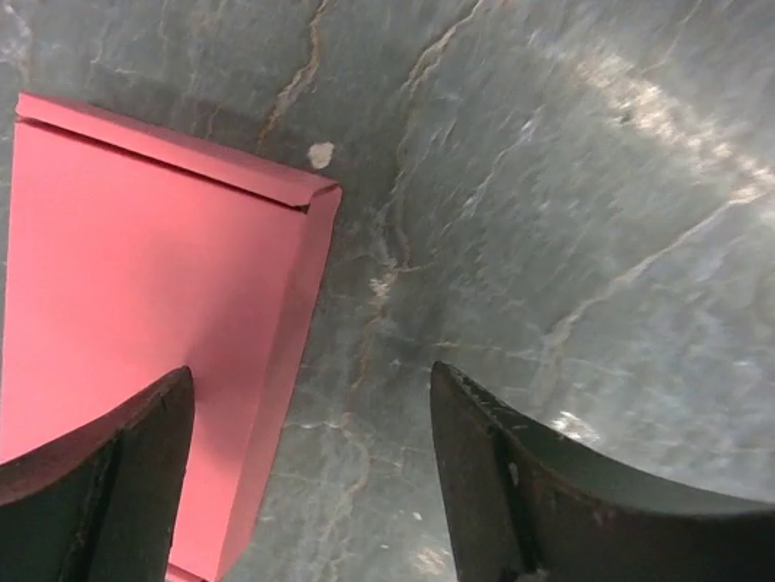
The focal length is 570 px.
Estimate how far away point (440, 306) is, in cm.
15.1
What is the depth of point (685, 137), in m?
0.124
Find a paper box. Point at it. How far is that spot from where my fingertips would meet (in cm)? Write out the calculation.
Where the fingertips would meet: at (310, 383), depth ≈ 14.9 cm
Paper box: at (167, 250), depth ≈ 13.7 cm
Ahead = object depth - fingertip depth = 13.7 - 14.9 = -1.2 cm
Right of the fingertips ≈ -3.4 cm
Down from the fingertips ≈ -3.4 cm
Straight-line distance = sqrt(ahead^2 + right^2 + down^2) = sqrt((-1.2)^2 + (-3.4)^2 + (-3.4)^2) = 5.0 cm
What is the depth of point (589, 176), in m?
0.132
